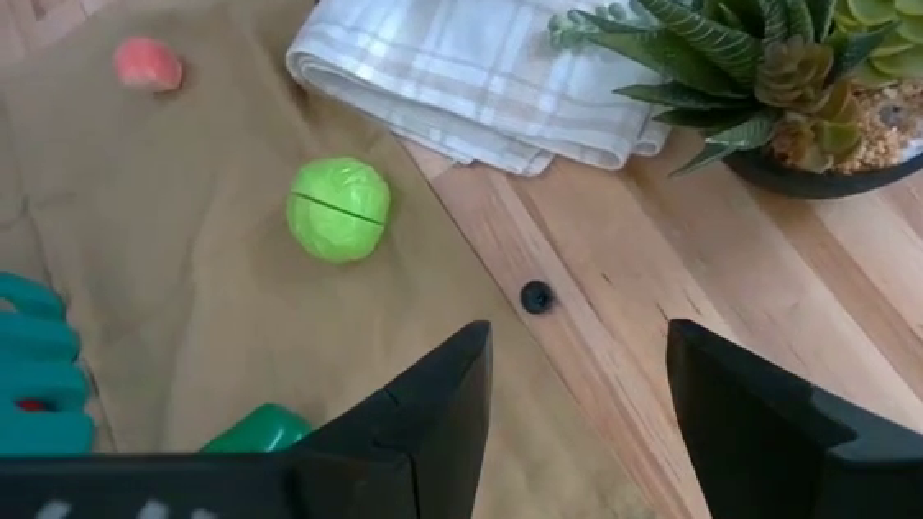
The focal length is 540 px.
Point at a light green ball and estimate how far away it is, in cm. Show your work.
Pixel: (337, 207)
Edges: (321, 259), (354, 159)
Apparent size = sqrt((354 - 321)^2 + (259 - 159)^2) = 105 px
Actual size ≈ 5.1 cm
Depth = focal length * actual size / apparent size = 540 * 5.1 / 105 = 26.2 cm
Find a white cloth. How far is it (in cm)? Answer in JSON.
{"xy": [421, 45], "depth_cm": 27.9}
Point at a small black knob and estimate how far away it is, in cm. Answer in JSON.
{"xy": [537, 296], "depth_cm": 25.1}
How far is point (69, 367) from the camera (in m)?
0.287
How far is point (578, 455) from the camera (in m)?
0.236
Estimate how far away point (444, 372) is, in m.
0.081
